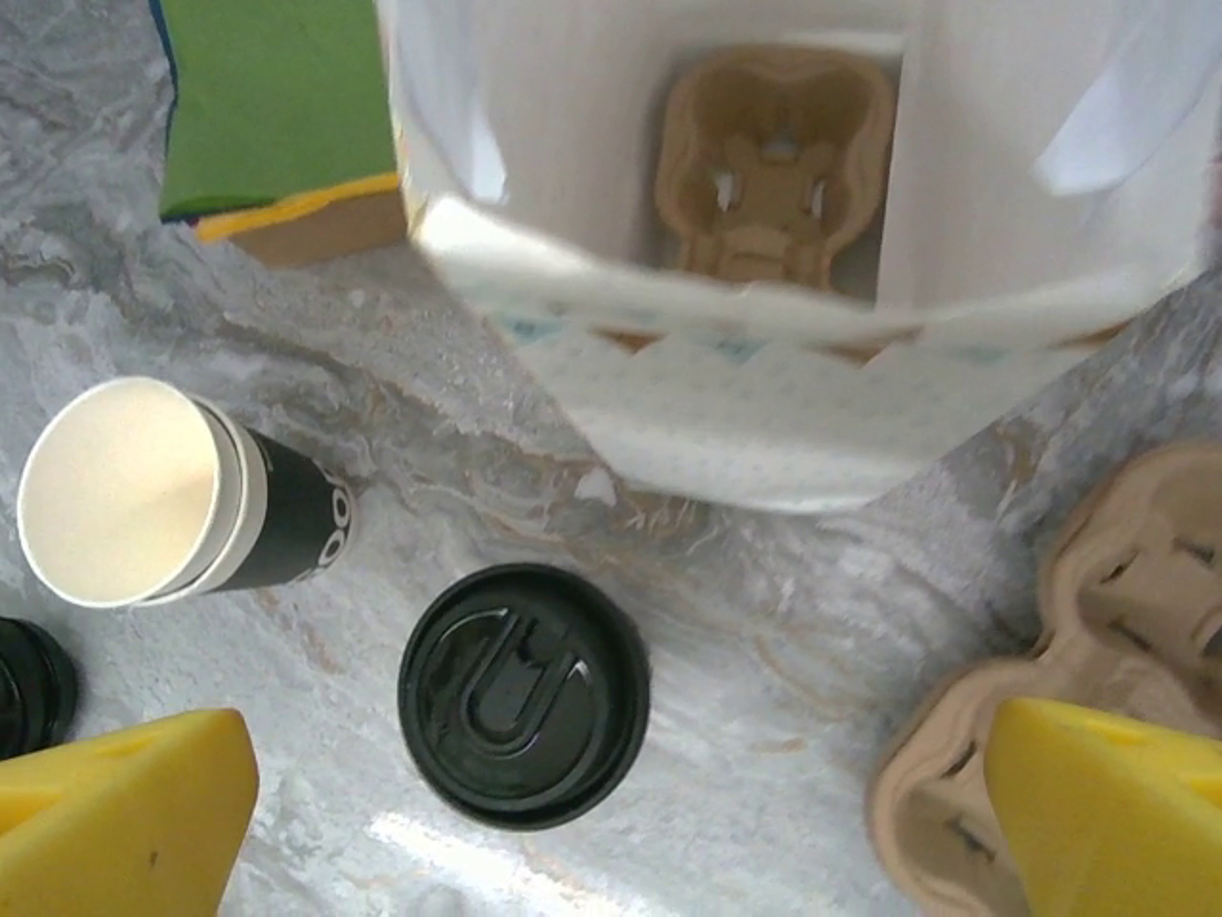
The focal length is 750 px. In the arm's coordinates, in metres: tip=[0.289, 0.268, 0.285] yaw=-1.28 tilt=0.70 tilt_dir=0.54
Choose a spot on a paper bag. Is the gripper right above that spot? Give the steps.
Paper bag: at (764, 411)
Going straight down, the gripper lands at: (739, 662)
Gap right in the image ≈ 0.019 m
Gap up in the image ≈ 0.065 m
Image right, in the arm's axes = (cos(yaw), sin(yaw)) = (cos(-1.28), sin(-1.28)) = (0.287, -0.958)
Image up, in the arm's axes = (-sin(yaw), cos(yaw)) = (0.958, 0.287)
Move = gap right · image right + gap up · image up = 0.019 · (0.287, -0.958) + 0.065 · (0.958, 0.287) = (0.068, 0.000) m
New position = tip + move = (0.289, 0.268) + (0.068, 0.000) = (0.357, 0.268) m
Length of the move = √(0.068² + 0.000²) = 0.068 m
Lined up (within 0.02 m)? 0.068 ≥ 0.02, so no
